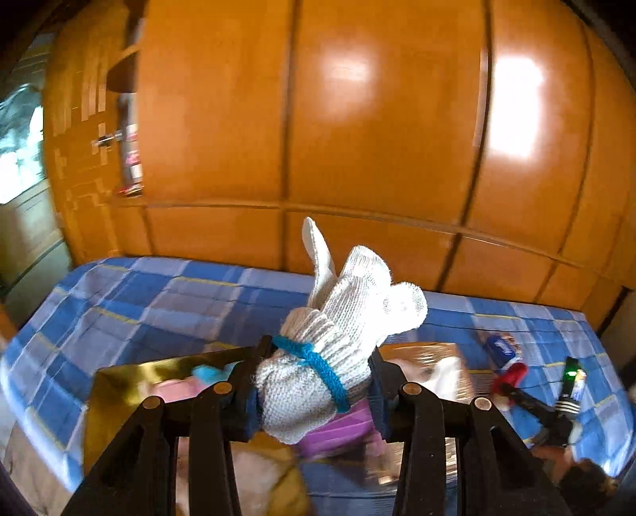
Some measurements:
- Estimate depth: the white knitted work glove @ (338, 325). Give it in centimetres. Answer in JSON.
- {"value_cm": 9.9}
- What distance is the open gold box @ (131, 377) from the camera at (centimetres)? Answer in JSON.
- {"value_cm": 26.6}
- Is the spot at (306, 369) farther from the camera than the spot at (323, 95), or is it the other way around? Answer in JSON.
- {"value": "spot at (323, 95)"}
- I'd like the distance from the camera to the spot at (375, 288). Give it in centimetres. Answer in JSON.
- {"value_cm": 11.6}
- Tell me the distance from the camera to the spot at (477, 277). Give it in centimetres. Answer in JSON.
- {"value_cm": 52.1}
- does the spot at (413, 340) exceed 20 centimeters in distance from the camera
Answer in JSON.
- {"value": true}
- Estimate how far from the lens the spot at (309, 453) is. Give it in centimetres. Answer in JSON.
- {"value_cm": 19.5}
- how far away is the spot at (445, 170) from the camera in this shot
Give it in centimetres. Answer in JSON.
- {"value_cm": 39.6}
